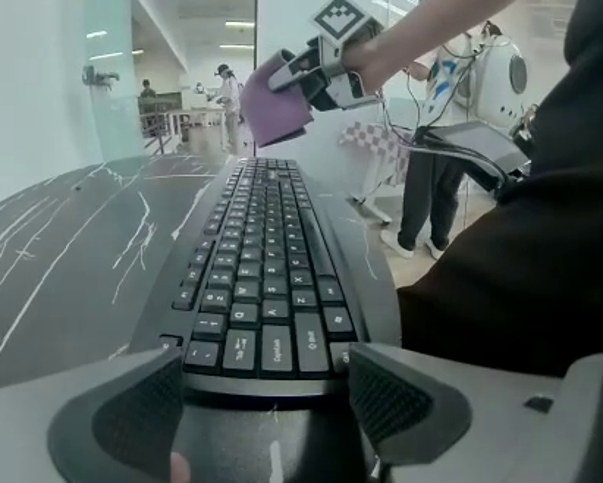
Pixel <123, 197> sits 0.29 m from the camera.
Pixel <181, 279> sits 0.14 m from the camera.
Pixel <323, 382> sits 0.10 m from the camera.
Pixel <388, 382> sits 0.06 m from the camera.
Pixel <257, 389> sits 0.09 m from the camera.
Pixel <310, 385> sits 0.10 m from the camera.
